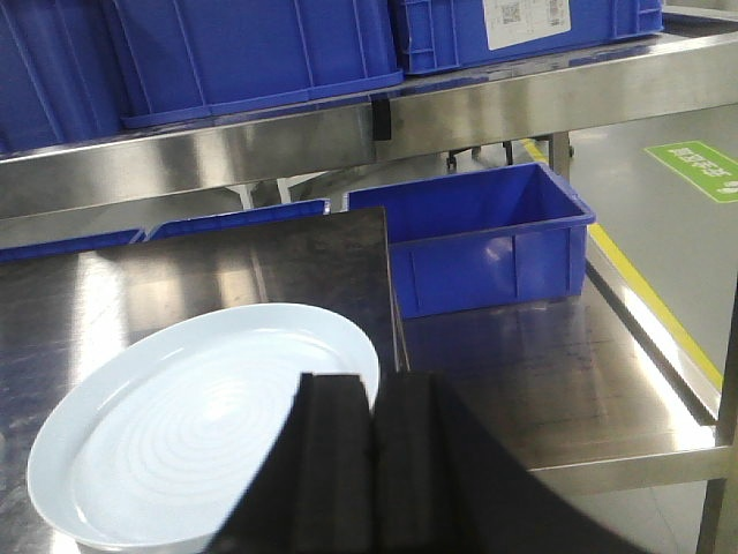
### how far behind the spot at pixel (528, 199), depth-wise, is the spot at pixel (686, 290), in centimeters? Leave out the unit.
45.4

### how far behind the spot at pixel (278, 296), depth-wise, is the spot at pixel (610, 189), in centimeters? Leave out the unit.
207.6

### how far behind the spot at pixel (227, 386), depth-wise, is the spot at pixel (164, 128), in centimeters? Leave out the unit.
26.5

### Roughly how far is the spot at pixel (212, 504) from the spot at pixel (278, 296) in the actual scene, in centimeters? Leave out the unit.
19.5

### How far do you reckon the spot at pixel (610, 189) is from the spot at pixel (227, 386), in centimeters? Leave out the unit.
248.3

